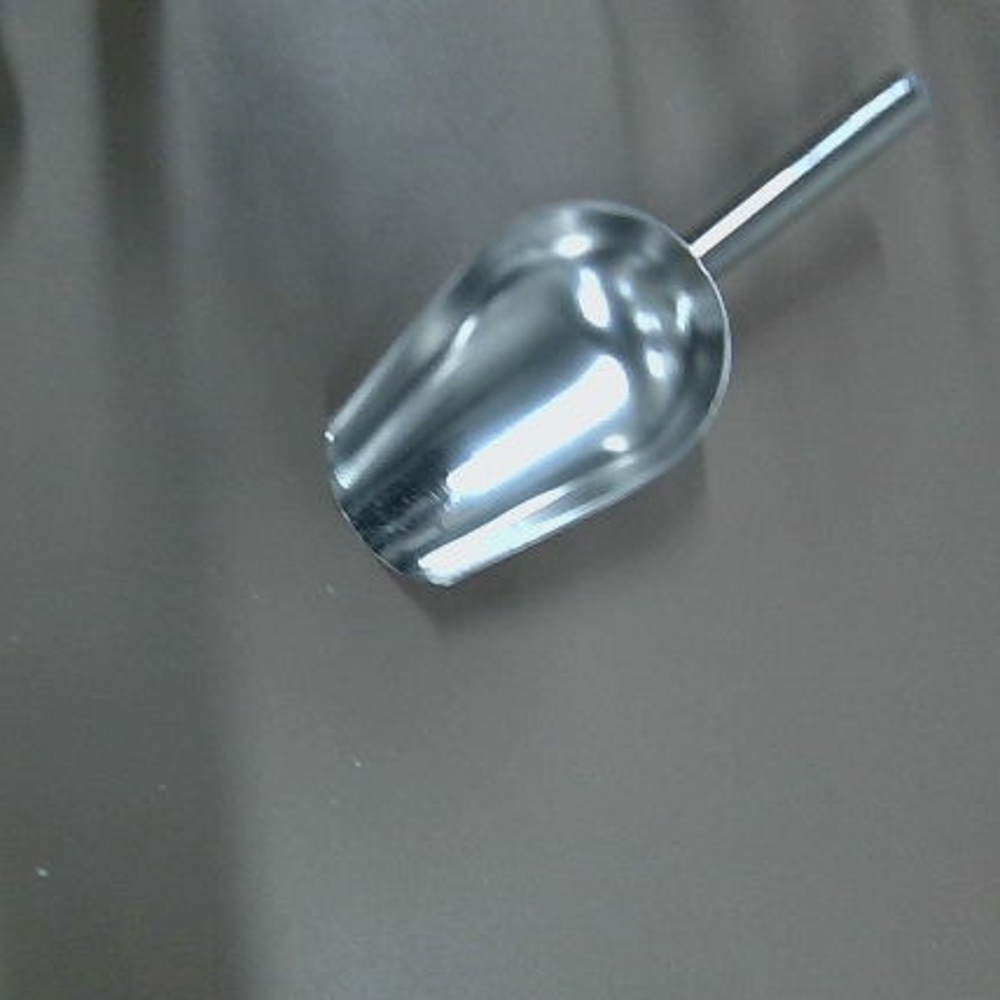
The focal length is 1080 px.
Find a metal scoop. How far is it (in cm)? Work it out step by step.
Location: (557, 379)
Endpoints: (372, 545), (850, 110)
Span in pixels = sqrt((850 - 372)^2 + (545 - 110)^2) = 646 px
Real span: about 21.6 cm
Distance from the camera = focal length * real span / span in pixels = 1080 * 21.6 / 646 = 36.1 cm
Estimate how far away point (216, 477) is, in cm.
39.6
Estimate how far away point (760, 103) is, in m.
0.414
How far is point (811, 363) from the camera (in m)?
0.406
